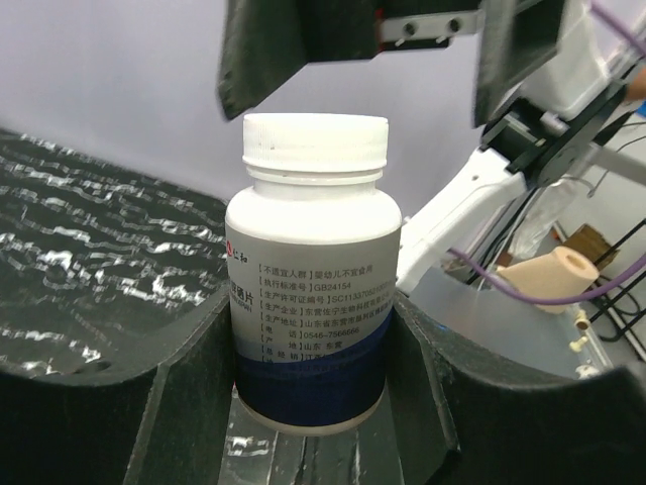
Measured side to side, is the white pill bottle at (313, 232) larger than 7 centimeters?
(A) Yes
(B) No
Answer: B
Measure the white pill bottle at (313, 232) for me, longest side.
(A) 8.7 centimeters
(B) 6.2 centimeters
Answer: A
